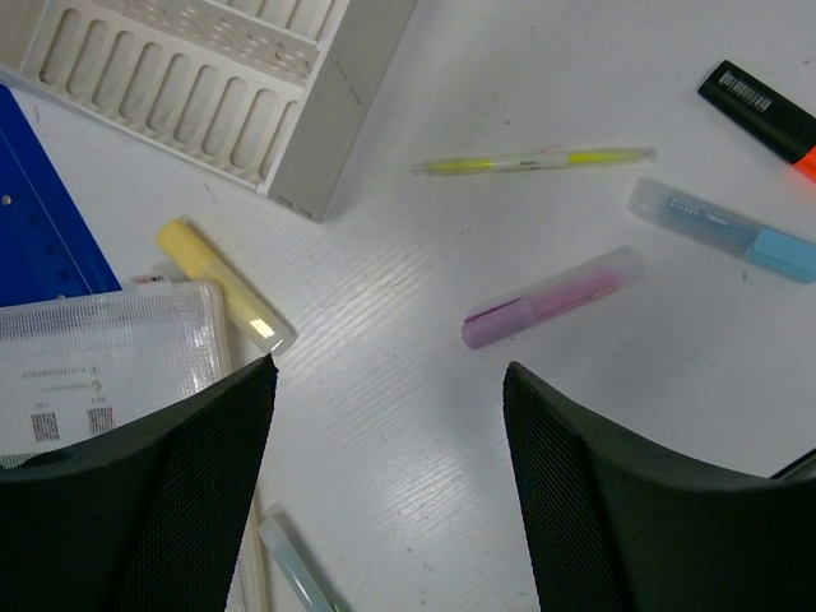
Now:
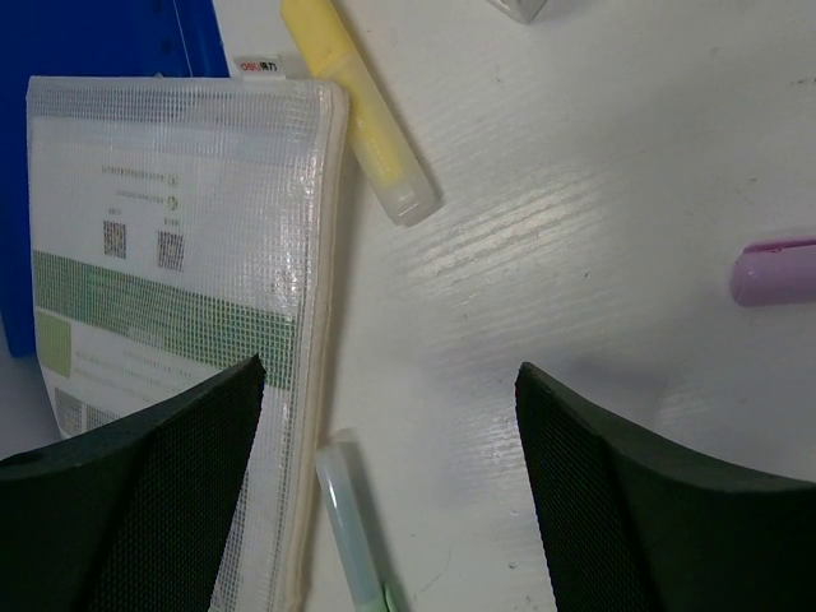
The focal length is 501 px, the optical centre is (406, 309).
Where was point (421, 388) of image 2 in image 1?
[317, 456]
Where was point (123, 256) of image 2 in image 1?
[55, 438]
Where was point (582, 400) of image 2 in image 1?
on the gripper
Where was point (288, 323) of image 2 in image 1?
hidden
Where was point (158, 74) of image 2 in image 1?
[61, 296]
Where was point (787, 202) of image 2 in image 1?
[476, 291]
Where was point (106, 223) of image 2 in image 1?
[34, 416]
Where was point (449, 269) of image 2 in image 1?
[313, 375]
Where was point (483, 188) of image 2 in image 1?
[320, 320]
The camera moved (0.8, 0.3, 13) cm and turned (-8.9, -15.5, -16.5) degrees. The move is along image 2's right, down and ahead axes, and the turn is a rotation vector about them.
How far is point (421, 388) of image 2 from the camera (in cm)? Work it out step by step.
In image 1: (317, 456)
Lens distortion: small
Without the rotation = (317, 456) rotated by (8.9, 15.5, 16.5) degrees = (427, 363)
Parallax in y = 363 − 388 = -25 px
Pixels from centre = 363 − 309 = 54 px
Depth = (focal length × move down − pixels from centre × move ahead) / parallax = (501 × 0.3 − 54 × 13) / (-25) = (150.3 − 702) / (-25) = -551.7 / (-25) = 22.1 cm
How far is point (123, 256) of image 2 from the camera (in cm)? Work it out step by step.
In image 1: (55, 438)
Lens distortion: small
Without the rotation = (55, 438) rotated by (8.9, 15.5, 16.5) degrees = (222, 275)
Parallax in x = 222 − 123 = 99 px
Pixels from centre = 222 − 406 = -184 px
Depth = (focal length × move right − pixels from centre × move ahead) / parallax = (501 × 0.8 − (-184) × 13) / 99 = (400.8 − (-2392)) / 99 = 2792.8 / 99 = 28.2 cm
